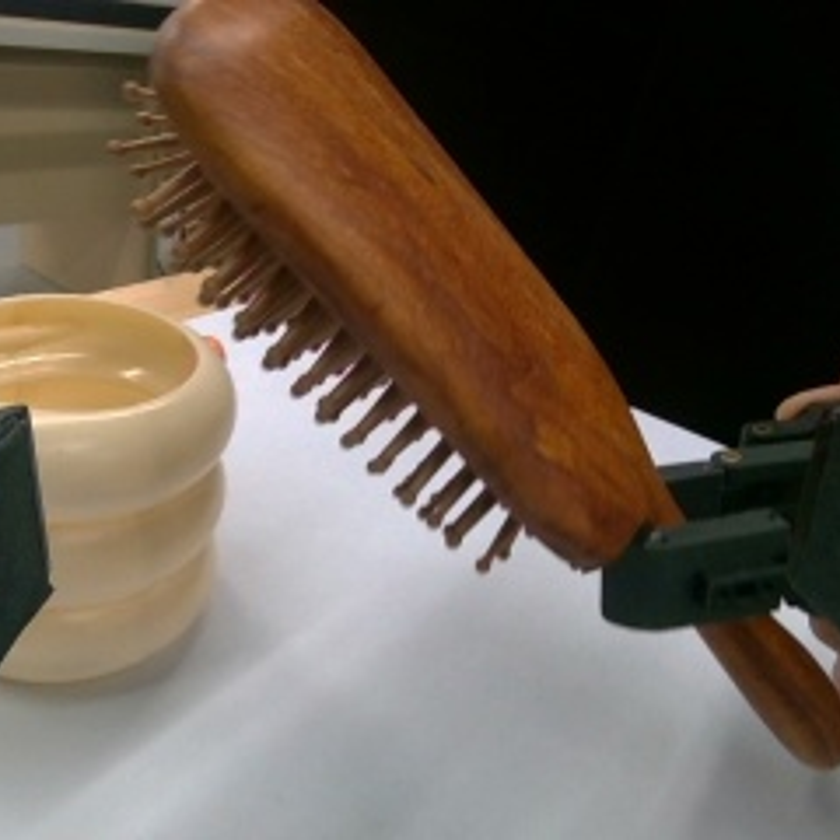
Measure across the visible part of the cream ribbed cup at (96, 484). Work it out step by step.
Physical span ~ 12.8 cm
Edge pixels: (9, 298), (170, 640)
Span in the image = sqrt((170 - 9)**2 + (640 - 298)**2) = 378 px
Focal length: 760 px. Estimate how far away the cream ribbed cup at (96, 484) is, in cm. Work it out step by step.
Distance from the camera = focal length * physical span / span in the image = 760 * 12.8 / 378 = 25.7 cm
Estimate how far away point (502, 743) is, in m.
0.257
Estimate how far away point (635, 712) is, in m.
0.278
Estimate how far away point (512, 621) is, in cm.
30.9
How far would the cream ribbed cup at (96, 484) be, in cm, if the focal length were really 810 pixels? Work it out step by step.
Distance from the camera = focal length * physical span / span in the image = 810 * 12.8 / 378 = 27.4 cm
